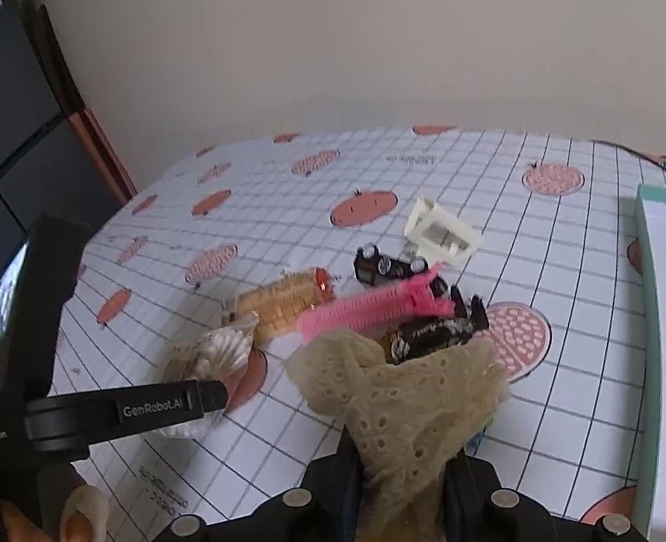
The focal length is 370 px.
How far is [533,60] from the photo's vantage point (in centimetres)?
39.3

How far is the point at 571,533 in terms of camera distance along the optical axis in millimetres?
51

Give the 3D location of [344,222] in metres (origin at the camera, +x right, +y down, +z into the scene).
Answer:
(0.011, -0.049, 0.376)

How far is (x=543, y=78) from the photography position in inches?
15.79

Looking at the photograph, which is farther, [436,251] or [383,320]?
[436,251]

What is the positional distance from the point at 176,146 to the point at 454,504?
4.138 ft

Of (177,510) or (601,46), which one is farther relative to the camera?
(601,46)

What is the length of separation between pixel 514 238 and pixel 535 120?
11.58 inches

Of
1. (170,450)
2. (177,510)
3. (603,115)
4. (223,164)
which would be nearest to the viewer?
(177,510)

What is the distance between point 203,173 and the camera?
70.7 cm

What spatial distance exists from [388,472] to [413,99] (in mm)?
583

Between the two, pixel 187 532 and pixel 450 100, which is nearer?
pixel 187 532

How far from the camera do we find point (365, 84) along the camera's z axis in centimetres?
58.2

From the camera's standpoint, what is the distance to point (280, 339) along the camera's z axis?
28.4 cm

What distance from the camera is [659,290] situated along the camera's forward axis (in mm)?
187

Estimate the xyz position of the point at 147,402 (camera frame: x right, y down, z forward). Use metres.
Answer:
(-0.077, 0.048, 0.130)

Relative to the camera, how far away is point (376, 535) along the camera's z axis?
8.2 cm

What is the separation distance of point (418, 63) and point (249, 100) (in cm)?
41.8

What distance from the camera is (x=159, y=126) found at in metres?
1.086

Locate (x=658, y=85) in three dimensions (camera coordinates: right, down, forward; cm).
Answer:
(38.9, -26.7, 29.3)

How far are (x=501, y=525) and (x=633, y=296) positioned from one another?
8.95 inches

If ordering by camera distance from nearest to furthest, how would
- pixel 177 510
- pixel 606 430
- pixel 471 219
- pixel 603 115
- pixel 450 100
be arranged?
pixel 606 430 < pixel 177 510 < pixel 471 219 < pixel 603 115 < pixel 450 100

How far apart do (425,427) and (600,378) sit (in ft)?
0.505
